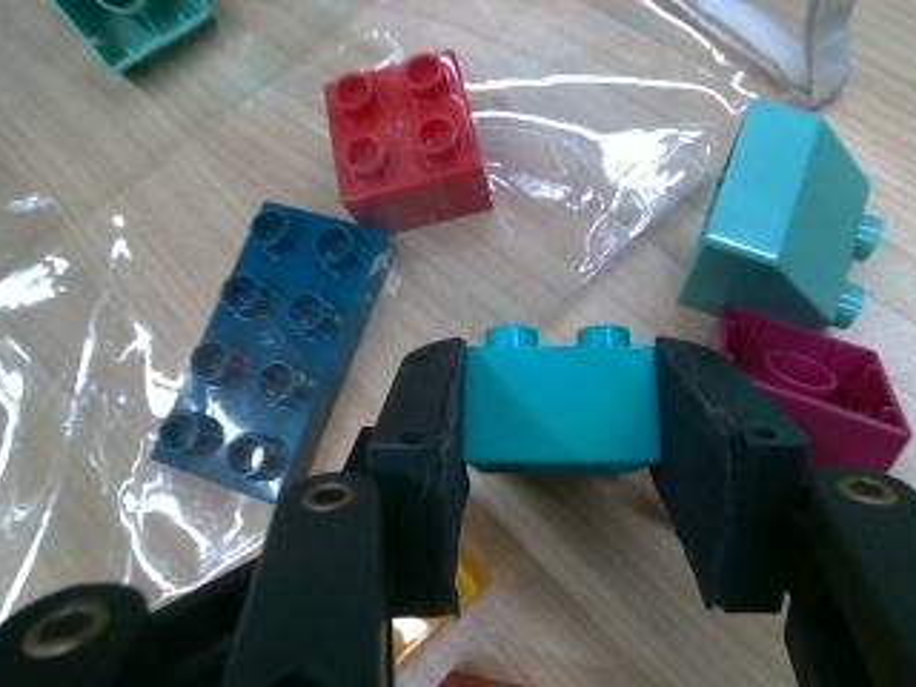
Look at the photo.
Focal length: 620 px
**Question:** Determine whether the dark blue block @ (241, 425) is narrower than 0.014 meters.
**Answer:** no

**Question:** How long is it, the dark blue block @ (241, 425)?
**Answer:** 0.061 meters.

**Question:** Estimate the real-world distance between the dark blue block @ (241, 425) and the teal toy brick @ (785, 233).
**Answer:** About 0.112 meters, straight-line.

